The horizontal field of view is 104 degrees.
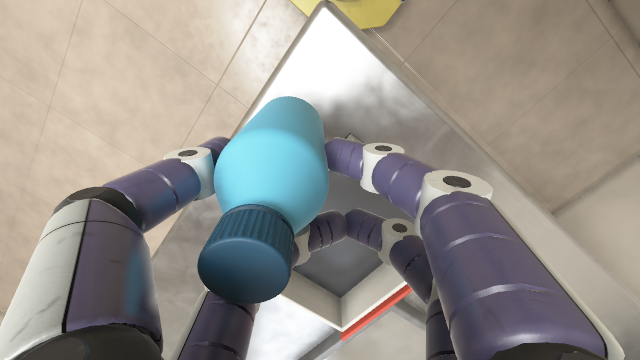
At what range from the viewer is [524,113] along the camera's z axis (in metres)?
1.18

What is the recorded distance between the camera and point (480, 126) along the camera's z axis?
47.71 inches

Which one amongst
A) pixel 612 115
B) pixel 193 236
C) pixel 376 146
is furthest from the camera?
pixel 612 115

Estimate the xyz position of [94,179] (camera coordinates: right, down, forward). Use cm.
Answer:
(-124.7, -0.3, 138.7)

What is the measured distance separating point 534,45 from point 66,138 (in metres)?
2.25

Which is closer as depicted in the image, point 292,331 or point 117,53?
point 292,331

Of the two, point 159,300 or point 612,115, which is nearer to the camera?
point 159,300

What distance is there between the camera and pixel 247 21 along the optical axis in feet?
3.44

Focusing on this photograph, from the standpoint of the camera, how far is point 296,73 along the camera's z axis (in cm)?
34.6

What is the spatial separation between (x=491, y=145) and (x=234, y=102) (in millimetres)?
1277

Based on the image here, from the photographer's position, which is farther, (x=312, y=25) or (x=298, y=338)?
(x=298, y=338)

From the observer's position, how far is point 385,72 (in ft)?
1.12

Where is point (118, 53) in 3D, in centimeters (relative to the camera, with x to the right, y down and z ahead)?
(-89.4, -56.2, 111.4)

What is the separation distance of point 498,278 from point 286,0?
4.023ft

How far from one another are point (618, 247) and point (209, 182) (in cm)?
172.2

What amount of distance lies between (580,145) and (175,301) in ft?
5.90

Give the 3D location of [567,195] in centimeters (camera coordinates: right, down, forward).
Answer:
(134.0, 8.4, 135.8)

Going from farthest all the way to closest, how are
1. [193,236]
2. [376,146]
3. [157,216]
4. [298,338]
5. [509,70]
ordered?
1. [509,70]
2. [298,338]
3. [193,236]
4. [376,146]
5. [157,216]

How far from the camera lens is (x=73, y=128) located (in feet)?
4.15

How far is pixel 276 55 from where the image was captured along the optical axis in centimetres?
110.2

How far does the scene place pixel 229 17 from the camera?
1.04m

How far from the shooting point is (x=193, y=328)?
11.3cm

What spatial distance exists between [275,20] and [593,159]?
168.0 centimetres
